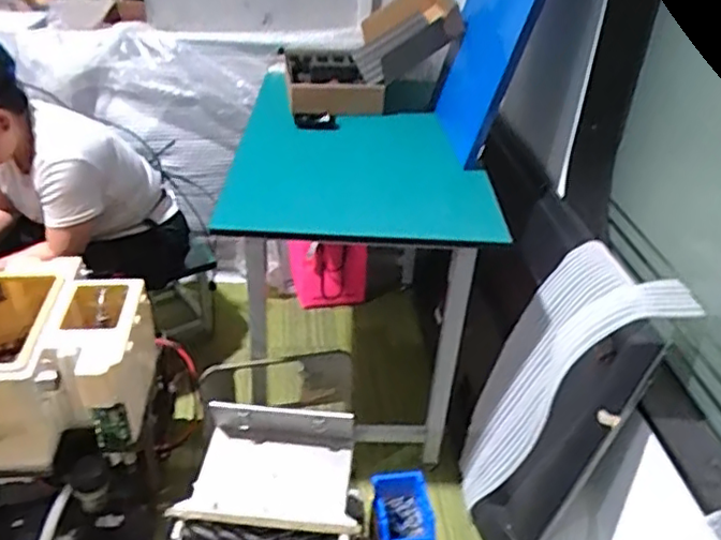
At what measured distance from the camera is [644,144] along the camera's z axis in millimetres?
1471

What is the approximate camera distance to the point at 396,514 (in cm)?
134.7

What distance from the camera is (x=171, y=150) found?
2.024 metres

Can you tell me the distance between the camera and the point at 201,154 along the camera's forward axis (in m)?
2.123

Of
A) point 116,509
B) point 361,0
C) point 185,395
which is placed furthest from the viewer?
point 361,0

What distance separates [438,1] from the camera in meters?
1.967

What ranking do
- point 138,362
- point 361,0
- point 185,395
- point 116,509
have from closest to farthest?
point 138,362 → point 116,509 → point 185,395 → point 361,0

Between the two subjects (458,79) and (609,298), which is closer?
(609,298)

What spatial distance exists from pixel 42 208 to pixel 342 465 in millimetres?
940

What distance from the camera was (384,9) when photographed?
6.532 feet

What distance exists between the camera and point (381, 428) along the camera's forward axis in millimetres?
1649

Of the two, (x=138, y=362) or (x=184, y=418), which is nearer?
(x=138, y=362)

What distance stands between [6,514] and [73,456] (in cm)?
23.1

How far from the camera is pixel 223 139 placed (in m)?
2.211

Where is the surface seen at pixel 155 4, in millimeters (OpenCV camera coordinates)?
(-559, -722, 1835)

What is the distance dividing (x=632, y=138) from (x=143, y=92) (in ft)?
4.893

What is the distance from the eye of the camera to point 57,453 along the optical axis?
128.4cm

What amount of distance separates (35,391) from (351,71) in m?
1.271

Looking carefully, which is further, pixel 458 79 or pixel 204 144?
pixel 204 144

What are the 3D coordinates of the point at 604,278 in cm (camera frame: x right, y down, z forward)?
(48.0, 1.6, 132.8)

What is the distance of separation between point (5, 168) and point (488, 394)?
1276mm

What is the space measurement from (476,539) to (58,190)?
1232mm

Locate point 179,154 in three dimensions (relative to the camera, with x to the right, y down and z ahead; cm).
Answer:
(-54.6, -34.8, 203.8)
